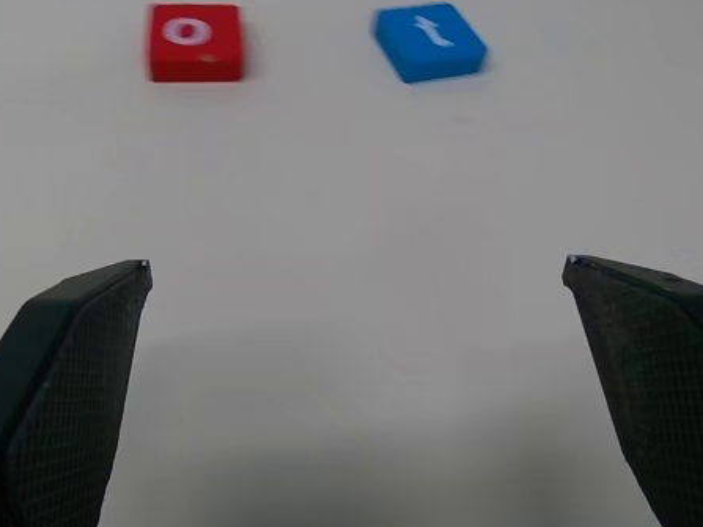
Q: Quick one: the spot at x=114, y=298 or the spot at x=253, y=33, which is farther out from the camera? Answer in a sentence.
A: The spot at x=253, y=33 sits farther back.
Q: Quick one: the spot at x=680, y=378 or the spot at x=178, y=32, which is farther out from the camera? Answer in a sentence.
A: The spot at x=178, y=32 sits farther back.
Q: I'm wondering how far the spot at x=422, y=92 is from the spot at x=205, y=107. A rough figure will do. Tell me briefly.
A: About 76 millimetres.
